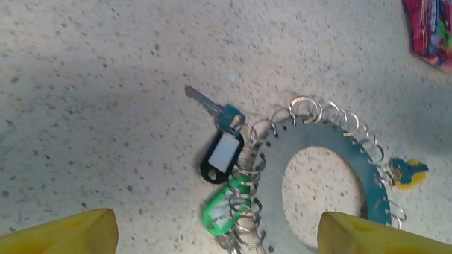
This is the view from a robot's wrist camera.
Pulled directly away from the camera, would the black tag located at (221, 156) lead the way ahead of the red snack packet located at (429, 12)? No
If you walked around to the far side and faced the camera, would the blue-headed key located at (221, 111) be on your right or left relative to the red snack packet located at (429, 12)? Right
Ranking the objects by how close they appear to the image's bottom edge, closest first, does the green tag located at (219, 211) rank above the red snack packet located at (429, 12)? Yes
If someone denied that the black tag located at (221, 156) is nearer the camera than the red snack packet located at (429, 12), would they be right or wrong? Wrong
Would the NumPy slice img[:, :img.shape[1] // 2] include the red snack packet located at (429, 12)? No
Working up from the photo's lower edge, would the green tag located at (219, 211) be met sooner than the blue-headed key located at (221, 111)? Yes
